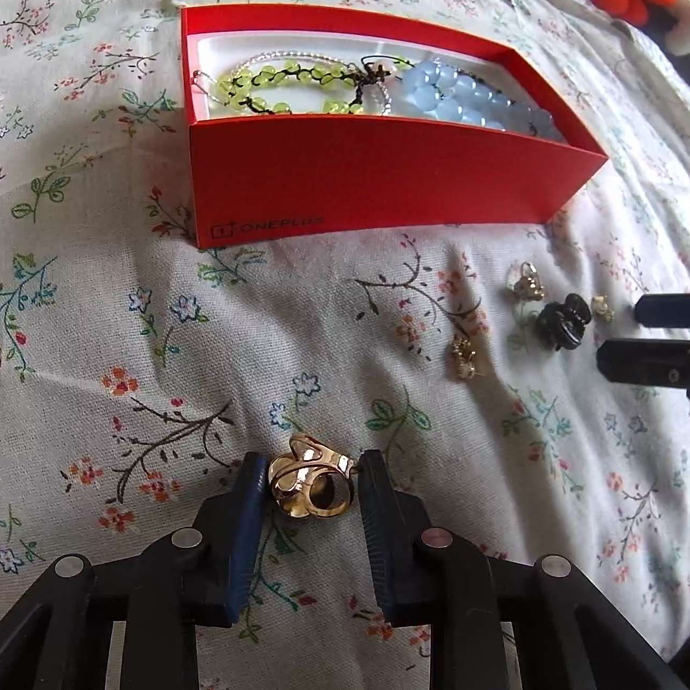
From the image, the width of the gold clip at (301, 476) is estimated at 0.027 metres.
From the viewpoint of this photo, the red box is 0.108 metres away.
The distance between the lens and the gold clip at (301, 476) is 0.110 metres.
